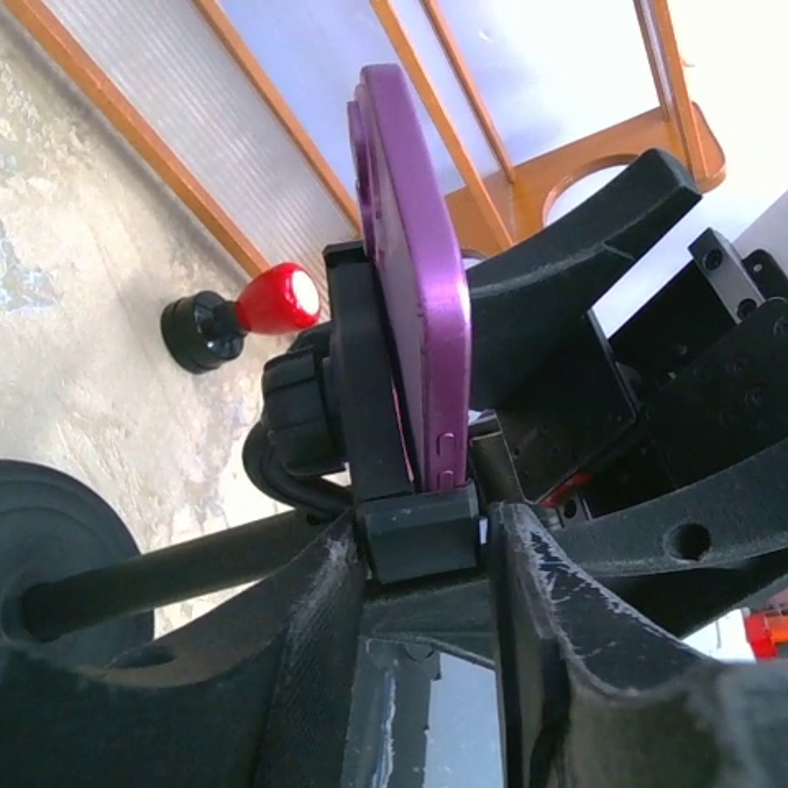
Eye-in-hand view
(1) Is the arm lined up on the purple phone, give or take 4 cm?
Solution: no
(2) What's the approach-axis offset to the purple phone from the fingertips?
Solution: The gripper's remaining advance to be level with the purple phone is 1.3 cm.
